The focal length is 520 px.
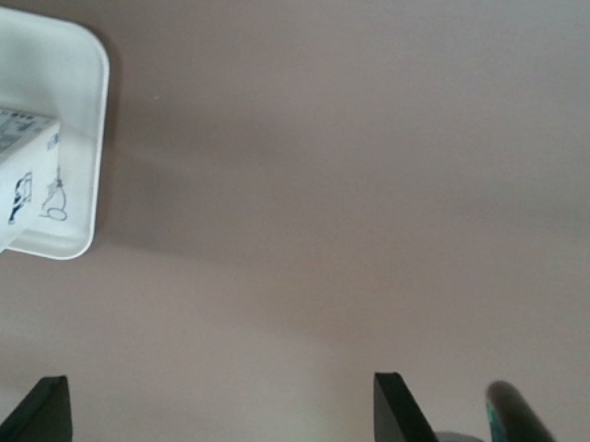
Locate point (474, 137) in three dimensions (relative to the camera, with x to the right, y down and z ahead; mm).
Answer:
(147, -69, 431)

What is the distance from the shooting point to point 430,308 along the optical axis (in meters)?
0.511

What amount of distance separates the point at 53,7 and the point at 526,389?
1.882ft

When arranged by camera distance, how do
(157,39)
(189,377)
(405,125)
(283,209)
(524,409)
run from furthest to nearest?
1. (189,377)
2. (283,209)
3. (405,125)
4. (157,39)
5. (524,409)

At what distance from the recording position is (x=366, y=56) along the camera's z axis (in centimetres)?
40.0

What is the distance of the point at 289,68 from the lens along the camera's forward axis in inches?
15.91

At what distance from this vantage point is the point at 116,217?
18.37 inches

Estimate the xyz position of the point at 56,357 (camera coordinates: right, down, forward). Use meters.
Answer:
(-0.259, 0.148, 0.547)

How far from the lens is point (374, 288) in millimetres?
501

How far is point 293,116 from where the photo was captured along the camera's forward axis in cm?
42.2

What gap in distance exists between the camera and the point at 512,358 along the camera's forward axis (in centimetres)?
53.9

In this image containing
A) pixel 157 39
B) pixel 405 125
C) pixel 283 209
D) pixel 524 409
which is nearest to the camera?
pixel 524 409

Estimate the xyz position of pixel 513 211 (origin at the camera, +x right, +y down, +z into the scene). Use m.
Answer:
(0.189, -0.009, 0.462)

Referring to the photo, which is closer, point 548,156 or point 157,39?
point 157,39

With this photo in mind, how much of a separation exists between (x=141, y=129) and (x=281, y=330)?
242 mm

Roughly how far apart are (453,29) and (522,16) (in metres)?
0.050

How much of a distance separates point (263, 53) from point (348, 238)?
182 mm

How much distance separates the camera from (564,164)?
442mm

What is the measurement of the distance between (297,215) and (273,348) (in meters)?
0.156

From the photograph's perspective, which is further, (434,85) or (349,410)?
(349,410)

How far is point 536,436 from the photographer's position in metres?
0.118

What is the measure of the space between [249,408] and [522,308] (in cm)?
30.2

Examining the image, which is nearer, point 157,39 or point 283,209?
point 157,39
